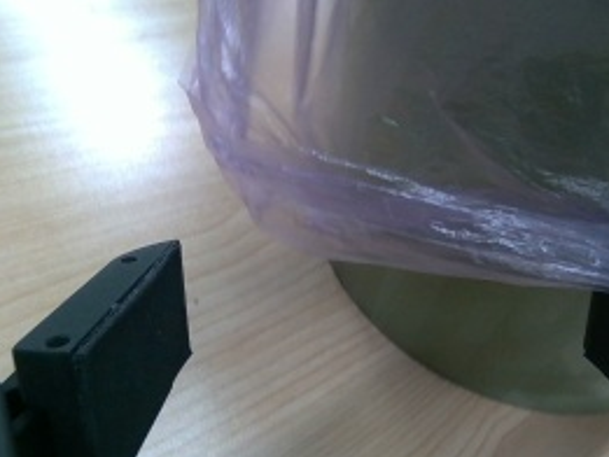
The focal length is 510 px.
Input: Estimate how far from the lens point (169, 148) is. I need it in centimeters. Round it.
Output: 22 cm.
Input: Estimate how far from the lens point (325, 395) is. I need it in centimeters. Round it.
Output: 16 cm.
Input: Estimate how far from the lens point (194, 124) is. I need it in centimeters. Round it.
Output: 24 cm.
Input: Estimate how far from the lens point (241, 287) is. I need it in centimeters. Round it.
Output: 18 cm.
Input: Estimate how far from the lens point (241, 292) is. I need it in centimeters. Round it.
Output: 18 cm.
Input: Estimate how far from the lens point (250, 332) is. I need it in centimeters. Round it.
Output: 17 cm.
